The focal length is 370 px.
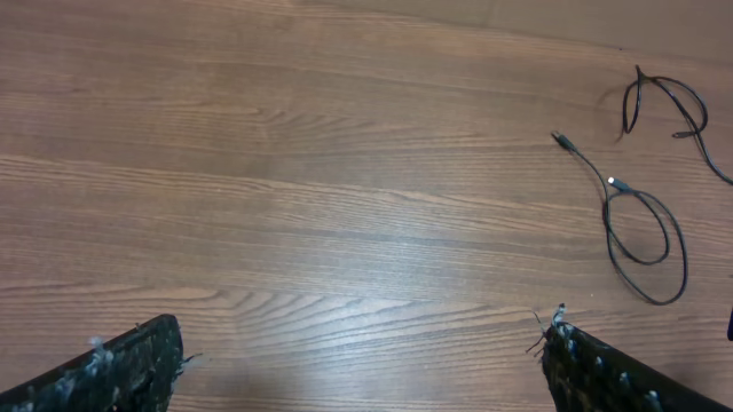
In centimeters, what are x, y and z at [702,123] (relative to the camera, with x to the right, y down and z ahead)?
(65.0, -16.3, 71.6)

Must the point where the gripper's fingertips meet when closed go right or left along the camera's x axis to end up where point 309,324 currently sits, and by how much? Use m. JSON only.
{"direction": "left", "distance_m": 0.073}

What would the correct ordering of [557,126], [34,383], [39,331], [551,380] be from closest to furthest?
[34,383], [551,380], [39,331], [557,126]

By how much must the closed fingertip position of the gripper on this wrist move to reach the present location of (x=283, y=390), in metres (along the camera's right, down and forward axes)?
(-0.100, 0.185, 0.345)

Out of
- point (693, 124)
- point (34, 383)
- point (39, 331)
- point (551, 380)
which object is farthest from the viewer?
point (693, 124)

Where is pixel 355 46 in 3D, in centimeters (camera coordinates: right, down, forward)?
(-2.2, -28.6, 66.1)

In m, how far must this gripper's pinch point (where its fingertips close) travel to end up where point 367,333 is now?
0.405

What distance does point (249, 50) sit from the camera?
62.3 centimetres

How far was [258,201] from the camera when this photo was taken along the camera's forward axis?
524mm

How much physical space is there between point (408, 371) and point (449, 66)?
0.515 m

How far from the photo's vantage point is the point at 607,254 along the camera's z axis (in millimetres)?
574

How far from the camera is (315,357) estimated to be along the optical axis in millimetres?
459

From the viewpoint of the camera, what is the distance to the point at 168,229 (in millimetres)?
492

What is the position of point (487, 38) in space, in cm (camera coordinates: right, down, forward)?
(23.1, -32.7, 71.8)

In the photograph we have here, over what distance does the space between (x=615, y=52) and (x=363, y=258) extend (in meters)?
0.690

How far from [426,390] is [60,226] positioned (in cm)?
51.2

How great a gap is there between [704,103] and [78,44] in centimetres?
114.4

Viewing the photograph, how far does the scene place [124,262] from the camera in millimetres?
468

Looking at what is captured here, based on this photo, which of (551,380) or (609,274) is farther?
(609,274)

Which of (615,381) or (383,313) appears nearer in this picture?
(615,381)

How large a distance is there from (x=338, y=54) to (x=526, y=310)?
51.1 centimetres

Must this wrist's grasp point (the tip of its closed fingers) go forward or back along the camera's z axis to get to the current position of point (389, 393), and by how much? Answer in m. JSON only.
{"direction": "forward", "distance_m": 0.361}

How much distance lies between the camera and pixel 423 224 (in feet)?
1.799

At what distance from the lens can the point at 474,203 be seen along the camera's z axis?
0.575m

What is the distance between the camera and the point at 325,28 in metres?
0.667

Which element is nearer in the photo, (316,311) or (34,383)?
(34,383)

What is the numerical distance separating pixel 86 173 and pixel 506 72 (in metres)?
0.700
